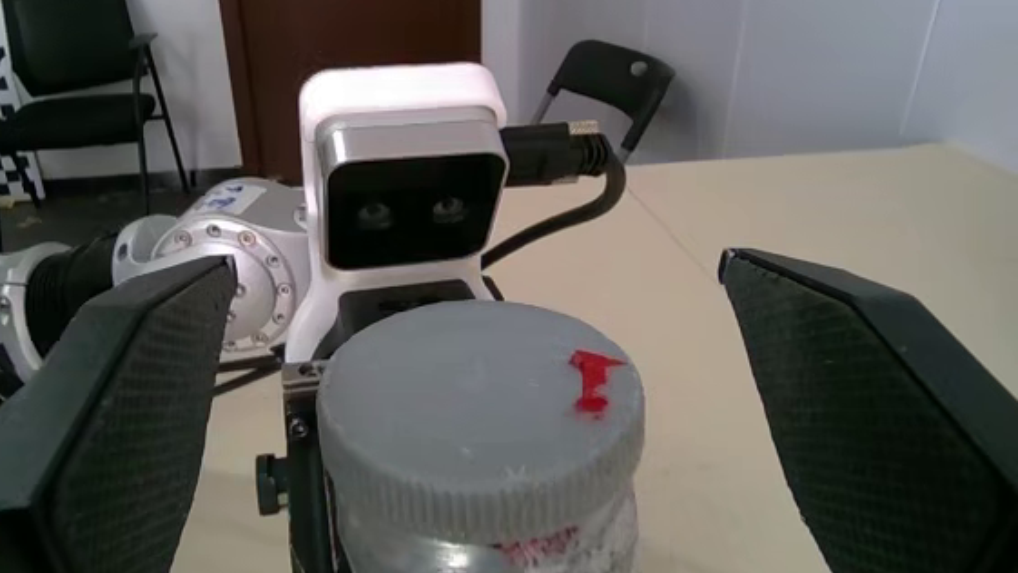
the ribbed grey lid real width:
40 mm
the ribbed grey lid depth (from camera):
85 mm
